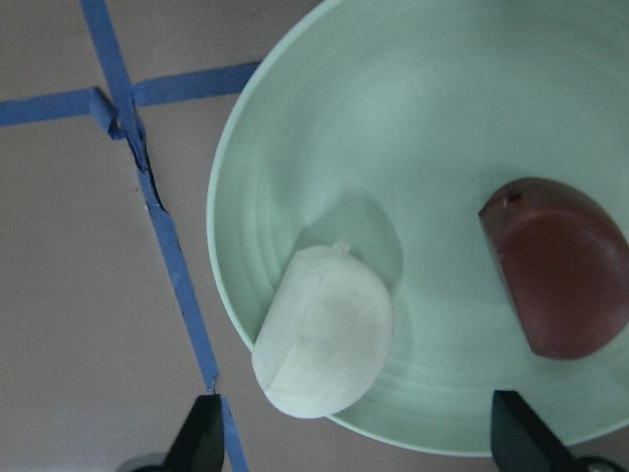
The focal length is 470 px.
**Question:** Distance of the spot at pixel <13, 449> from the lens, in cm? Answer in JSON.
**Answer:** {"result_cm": 30.1}

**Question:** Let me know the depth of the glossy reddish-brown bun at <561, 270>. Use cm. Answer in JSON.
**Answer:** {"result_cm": 14.7}

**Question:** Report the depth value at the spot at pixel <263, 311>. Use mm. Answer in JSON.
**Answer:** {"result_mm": 201}

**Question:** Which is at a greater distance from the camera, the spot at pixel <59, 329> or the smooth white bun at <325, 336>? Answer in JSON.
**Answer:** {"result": "spot at pixel <59, 329>"}

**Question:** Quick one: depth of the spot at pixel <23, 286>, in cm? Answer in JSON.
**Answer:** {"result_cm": 23.7}

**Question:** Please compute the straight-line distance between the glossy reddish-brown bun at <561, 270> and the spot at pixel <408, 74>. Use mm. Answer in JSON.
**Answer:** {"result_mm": 82}

